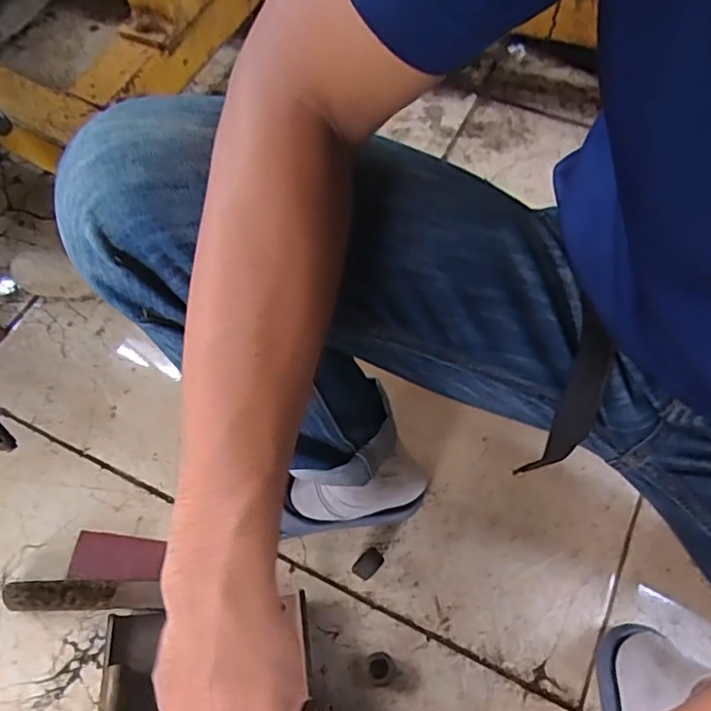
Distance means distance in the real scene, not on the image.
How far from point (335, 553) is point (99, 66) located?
659mm

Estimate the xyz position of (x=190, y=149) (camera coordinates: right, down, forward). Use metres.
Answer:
(-0.082, -0.100, 0.288)

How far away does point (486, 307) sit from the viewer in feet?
1.233

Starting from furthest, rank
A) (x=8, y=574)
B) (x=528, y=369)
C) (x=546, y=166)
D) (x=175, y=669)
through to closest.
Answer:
1. (x=546, y=166)
2. (x=8, y=574)
3. (x=528, y=369)
4. (x=175, y=669)

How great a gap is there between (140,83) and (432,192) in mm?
553

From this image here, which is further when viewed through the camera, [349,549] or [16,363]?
[16,363]

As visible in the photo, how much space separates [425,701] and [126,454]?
427 millimetres

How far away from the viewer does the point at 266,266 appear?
23.9 centimetres

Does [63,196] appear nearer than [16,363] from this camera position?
Yes

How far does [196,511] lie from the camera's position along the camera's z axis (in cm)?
24.6

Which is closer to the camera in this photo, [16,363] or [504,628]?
[504,628]

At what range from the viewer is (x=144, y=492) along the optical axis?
2.096ft

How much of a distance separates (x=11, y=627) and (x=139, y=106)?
0.547m

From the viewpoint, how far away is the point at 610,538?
24.90 inches

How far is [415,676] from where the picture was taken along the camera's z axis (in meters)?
0.556

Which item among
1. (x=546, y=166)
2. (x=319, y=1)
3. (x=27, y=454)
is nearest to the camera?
(x=319, y=1)

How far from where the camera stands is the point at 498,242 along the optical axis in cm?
37.1

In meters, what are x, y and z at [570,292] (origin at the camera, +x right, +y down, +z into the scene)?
(0.143, -0.040, 0.397)

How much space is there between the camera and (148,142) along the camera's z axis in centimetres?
28.1

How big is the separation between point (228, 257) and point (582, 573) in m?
0.548

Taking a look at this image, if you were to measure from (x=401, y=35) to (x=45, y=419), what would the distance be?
0.640m

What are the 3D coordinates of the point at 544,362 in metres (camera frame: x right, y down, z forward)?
(0.125, 0.006, 0.392)

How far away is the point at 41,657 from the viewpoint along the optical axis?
546 millimetres
